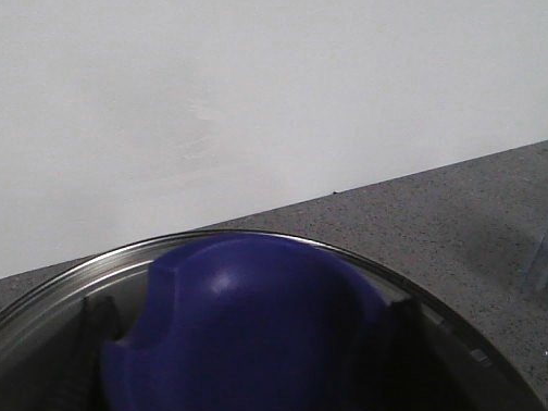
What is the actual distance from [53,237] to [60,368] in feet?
1.035

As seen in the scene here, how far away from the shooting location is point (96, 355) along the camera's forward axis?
94 mm

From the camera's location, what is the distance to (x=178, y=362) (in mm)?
117

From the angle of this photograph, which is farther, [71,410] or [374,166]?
[374,166]

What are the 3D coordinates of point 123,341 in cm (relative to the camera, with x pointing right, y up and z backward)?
(-3.1, -2.8, -11.0)

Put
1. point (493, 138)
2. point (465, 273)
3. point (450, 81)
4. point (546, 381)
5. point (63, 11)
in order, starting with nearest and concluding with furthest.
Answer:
point (63, 11), point (546, 381), point (465, 273), point (450, 81), point (493, 138)

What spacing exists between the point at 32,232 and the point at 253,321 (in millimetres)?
281

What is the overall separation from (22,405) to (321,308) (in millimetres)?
74

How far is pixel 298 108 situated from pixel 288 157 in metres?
0.044

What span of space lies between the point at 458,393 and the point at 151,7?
29.8cm

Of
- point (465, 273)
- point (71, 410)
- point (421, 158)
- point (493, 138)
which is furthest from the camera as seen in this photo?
point (493, 138)

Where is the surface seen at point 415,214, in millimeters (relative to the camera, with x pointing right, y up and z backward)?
(124, -8, -477)

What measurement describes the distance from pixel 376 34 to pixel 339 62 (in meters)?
0.036

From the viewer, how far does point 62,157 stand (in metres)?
0.342

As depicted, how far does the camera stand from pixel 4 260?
14.36 inches

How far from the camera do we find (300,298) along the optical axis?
0.438 ft

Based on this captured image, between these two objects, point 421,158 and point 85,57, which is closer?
point 85,57

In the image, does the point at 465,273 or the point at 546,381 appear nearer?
the point at 546,381

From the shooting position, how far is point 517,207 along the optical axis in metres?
0.502

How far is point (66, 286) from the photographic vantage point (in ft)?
0.621

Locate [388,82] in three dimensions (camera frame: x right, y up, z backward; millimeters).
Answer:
(94, 102, -443)

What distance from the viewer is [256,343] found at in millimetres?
126

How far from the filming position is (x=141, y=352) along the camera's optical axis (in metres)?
0.110
